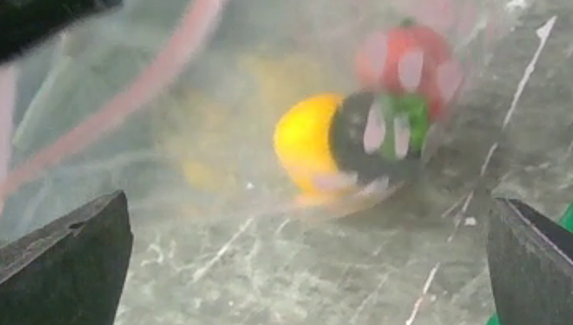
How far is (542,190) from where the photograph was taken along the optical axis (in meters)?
0.49

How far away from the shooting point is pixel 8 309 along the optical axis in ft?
0.32

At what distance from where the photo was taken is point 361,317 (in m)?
0.53

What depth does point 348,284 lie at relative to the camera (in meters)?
0.54

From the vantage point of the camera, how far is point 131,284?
65.8 centimetres

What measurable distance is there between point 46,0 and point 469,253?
0.34 metres

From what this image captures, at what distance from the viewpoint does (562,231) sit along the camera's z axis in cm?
11.8

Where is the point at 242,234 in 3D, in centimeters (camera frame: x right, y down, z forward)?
(-3.6, 6.1, 61.4)

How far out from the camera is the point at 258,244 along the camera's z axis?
0.60 m

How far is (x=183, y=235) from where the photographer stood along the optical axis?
2.128ft

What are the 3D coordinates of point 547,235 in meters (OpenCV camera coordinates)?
(0.042, 0.012, 0.112)

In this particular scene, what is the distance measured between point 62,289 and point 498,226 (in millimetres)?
80

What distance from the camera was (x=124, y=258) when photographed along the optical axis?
0.15m

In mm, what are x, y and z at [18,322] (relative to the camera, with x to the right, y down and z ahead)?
(-37, 22, 102)
